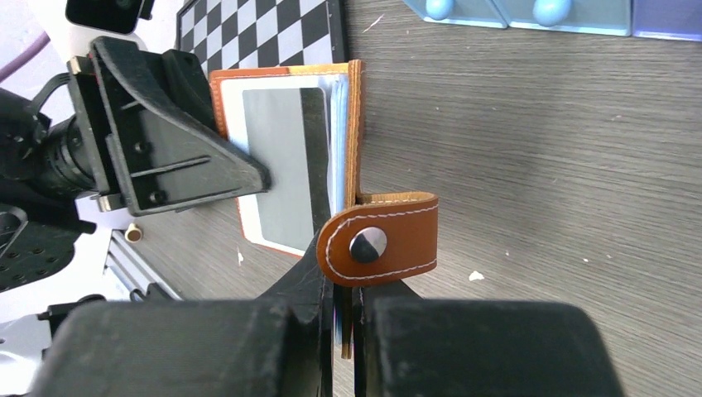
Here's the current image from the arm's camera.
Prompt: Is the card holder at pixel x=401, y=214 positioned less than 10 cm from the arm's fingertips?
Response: yes

